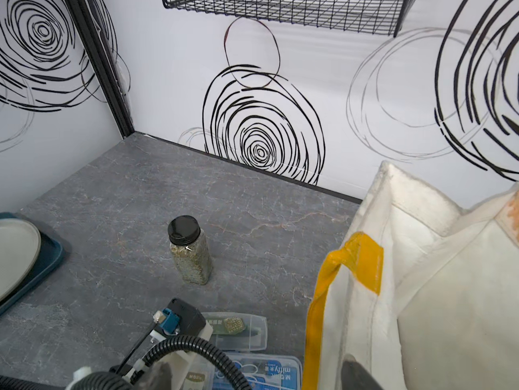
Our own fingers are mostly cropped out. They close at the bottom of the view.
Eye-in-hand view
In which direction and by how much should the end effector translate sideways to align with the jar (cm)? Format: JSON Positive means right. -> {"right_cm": -9.3}
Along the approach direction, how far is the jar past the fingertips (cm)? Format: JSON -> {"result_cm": 25.1}
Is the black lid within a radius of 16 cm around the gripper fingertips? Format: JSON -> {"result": false}
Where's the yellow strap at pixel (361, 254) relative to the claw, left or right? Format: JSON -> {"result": "right"}
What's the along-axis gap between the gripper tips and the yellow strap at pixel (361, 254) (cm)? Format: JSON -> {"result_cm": 10.7}
